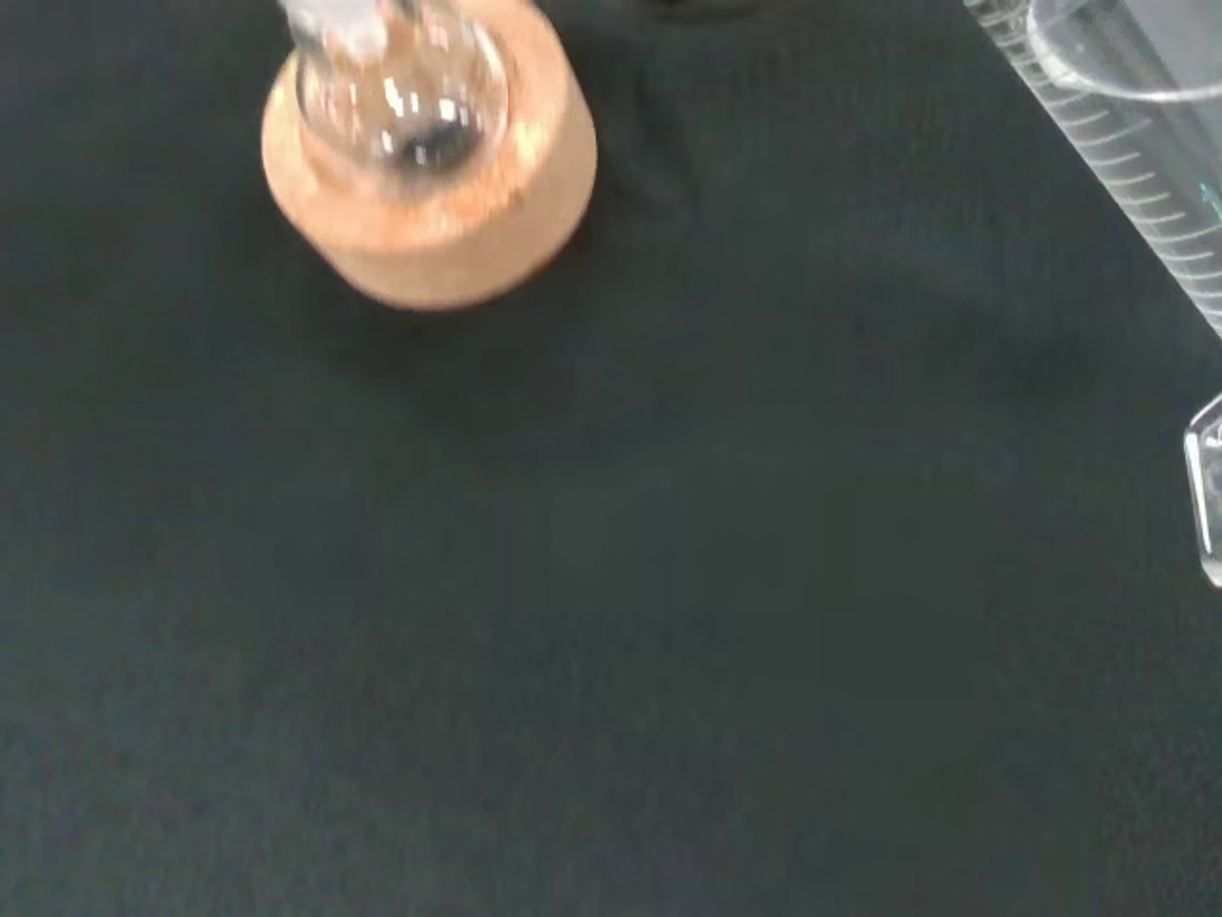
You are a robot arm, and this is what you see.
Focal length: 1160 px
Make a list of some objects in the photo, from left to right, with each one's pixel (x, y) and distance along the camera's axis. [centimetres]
1. clear plastic object: [405, 96]; 26.2 cm
2. cork ring stand: [485, 234]; 27.4 cm

